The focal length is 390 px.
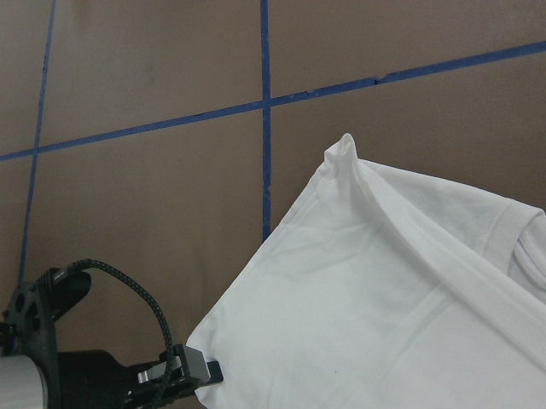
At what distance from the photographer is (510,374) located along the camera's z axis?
0.32 m

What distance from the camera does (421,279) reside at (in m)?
0.36

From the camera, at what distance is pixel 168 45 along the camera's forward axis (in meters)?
0.54

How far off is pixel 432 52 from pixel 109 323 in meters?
0.48

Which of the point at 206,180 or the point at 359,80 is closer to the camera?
the point at 359,80

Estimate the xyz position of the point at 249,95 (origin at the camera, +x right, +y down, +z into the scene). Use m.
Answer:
(-0.029, -0.129, 0.472)

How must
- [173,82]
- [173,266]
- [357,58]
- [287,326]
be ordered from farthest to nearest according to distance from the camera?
[173,82]
[173,266]
[357,58]
[287,326]

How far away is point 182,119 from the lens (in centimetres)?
50.8

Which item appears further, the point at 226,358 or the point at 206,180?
the point at 206,180

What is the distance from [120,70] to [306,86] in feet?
0.97

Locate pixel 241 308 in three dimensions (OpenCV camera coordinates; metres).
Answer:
(-0.034, 0.111, 0.415)

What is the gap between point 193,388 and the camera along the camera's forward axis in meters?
0.34

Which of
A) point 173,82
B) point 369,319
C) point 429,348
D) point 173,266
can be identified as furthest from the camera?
point 173,82

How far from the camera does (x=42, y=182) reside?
59.4 cm

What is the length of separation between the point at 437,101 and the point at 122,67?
43.3 cm

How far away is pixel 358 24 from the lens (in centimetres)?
43.2

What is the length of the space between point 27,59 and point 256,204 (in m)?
0.52

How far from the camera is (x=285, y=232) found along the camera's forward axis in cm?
41.7

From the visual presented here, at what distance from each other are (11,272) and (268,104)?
45.9 centimetres

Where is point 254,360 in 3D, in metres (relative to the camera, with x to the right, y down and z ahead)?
(-0.020, 0.159, 0.398)

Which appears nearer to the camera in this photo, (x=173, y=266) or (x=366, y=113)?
(x=366, y=113)

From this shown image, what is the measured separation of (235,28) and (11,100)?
431 mm

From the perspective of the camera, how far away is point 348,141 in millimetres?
406
